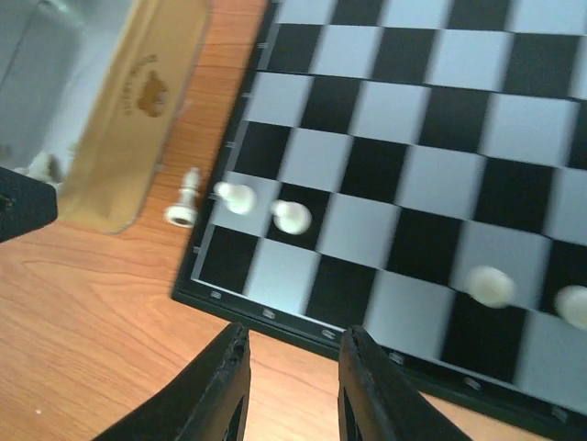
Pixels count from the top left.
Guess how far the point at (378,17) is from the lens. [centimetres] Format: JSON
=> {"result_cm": 19.8}
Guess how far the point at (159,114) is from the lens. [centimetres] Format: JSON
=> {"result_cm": 23.8}
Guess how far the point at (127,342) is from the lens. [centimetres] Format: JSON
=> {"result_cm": 22.1}
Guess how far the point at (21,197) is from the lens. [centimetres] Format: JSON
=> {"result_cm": 13.5}
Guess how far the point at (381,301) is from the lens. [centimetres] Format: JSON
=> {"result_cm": 16.6}
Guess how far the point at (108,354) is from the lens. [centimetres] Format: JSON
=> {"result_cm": 22.4}
